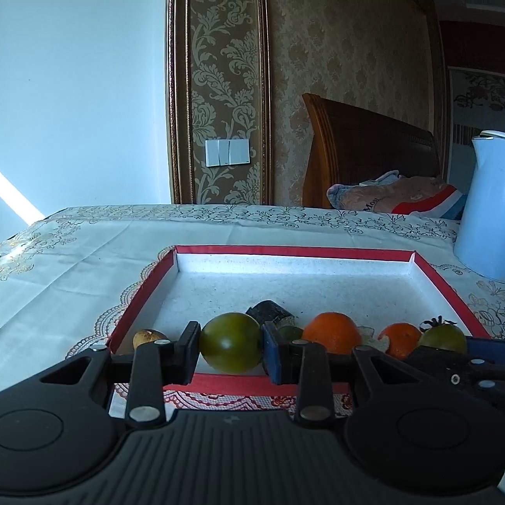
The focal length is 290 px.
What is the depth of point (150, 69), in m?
0.742
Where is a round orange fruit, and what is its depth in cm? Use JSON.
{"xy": [334, 330], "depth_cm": 17.5}
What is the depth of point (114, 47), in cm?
66.4
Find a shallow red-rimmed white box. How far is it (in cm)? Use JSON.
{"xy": [381, 288], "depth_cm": 31.3}
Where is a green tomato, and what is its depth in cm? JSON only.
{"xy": [230, 339], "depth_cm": 13.6}
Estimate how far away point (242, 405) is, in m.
0.187
